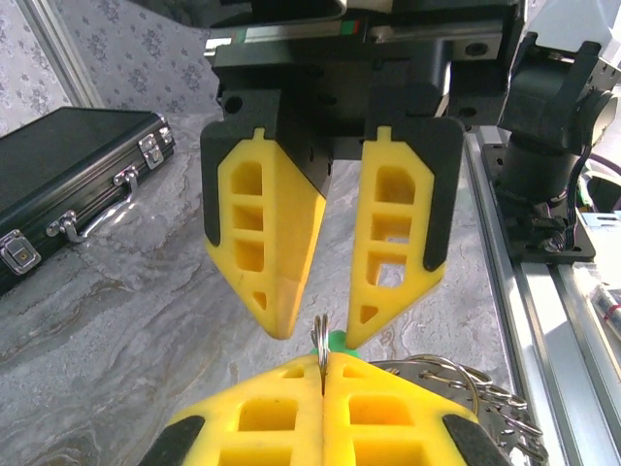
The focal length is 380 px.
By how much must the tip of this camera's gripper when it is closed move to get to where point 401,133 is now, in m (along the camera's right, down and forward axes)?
(0.021, -0.061, 0.007)

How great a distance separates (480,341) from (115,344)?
0.29 m

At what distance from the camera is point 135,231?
0.43 metres

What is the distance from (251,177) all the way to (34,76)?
79.5 centimetres

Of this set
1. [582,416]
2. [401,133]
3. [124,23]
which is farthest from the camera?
[124,23]

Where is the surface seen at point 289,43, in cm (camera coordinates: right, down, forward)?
(-0.8, -5.6, 11.2)

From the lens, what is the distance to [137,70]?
2.404 feet

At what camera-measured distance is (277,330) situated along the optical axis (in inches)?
4.74

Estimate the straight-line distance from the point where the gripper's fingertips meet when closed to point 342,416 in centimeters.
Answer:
2.9

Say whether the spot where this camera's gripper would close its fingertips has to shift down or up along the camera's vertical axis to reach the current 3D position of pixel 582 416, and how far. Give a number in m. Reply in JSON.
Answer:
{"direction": "down", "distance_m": 0.080}

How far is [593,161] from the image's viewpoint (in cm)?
43.6

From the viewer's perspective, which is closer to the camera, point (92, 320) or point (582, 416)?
point (582, 416)

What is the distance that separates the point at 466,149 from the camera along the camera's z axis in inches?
19.37

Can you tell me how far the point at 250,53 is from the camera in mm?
115

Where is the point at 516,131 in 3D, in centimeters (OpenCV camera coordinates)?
(17.8, -9.0, 33.4)

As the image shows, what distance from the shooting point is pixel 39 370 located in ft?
0.99

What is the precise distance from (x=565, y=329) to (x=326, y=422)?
293 mm

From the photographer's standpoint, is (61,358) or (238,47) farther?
(61,358)

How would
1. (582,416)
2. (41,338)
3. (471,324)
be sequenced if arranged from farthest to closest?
(41,338), (471,324), (582,416)

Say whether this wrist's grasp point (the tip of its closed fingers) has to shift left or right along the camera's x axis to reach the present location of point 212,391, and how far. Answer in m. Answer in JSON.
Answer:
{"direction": "left", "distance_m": 0.076}

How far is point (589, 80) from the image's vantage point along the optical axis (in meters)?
0.28

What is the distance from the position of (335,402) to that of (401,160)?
6.2 centimetres

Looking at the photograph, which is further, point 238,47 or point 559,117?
point 559,117

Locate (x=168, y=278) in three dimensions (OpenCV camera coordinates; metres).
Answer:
(-0.142, 0.043, 0.367)

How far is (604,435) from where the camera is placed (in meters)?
0.23

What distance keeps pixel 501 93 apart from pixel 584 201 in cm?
36.2

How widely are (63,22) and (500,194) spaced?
0.80 m
